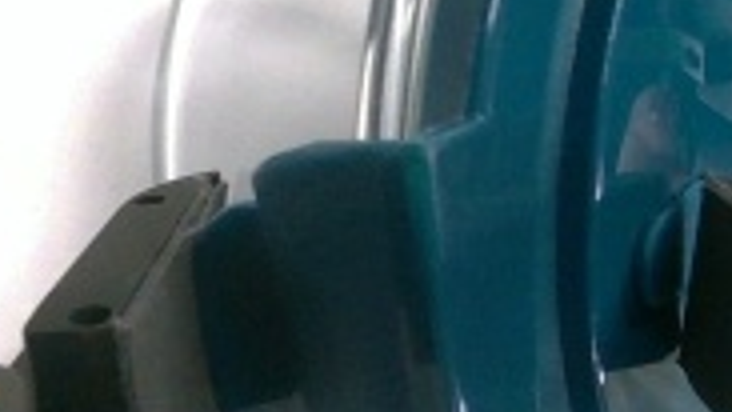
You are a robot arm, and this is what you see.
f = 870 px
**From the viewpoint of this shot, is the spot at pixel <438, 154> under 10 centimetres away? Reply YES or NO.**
YES

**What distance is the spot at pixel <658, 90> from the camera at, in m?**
0.10

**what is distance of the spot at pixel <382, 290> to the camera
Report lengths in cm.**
8

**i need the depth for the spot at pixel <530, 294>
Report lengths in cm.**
9

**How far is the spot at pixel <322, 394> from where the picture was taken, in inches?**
3

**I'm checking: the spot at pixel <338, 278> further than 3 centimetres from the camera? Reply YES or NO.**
YES

